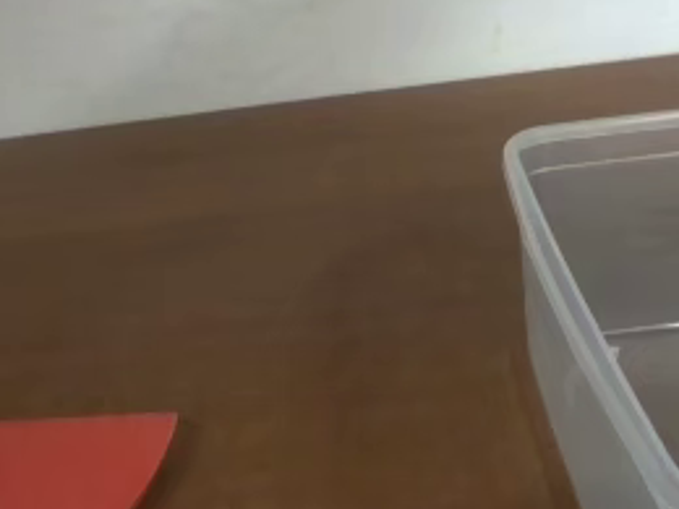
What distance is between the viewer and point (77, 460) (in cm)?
31.9

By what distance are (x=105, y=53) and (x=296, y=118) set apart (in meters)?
0.142

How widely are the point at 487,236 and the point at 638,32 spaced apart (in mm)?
260

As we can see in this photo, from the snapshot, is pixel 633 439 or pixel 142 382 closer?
pixel 633 439

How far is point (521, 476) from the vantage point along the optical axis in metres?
0.313

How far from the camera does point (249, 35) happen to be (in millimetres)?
588

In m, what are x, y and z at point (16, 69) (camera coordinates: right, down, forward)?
(-0.228, -0.131, 0.589)

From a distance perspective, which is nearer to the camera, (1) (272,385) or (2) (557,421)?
(2) (557,421)

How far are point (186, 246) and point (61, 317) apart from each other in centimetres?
7.9

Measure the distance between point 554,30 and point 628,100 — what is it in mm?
81

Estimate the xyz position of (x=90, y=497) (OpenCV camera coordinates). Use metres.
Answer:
(-0.090, 0.087, 0.304)

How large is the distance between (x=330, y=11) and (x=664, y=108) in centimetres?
23.1

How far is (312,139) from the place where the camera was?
561 millimetres

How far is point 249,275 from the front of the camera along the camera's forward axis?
436 millimetres

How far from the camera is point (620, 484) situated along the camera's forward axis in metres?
0.227

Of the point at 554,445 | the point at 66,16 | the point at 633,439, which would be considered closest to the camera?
the point at 633,439

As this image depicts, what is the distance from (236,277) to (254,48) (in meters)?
0.222

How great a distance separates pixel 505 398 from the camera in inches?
13.64

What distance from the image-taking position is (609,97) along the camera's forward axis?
22.31 inches

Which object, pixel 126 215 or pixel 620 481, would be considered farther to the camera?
pixel 126 215

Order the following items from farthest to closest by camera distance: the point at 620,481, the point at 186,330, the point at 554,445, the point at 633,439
the point at 186,330 > the point at 554,445 > the point at 620,481 > the point at 633,439

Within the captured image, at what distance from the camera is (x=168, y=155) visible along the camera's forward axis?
1.851 ft

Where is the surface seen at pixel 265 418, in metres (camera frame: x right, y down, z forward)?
(-0.031, 0.067, 0.350)
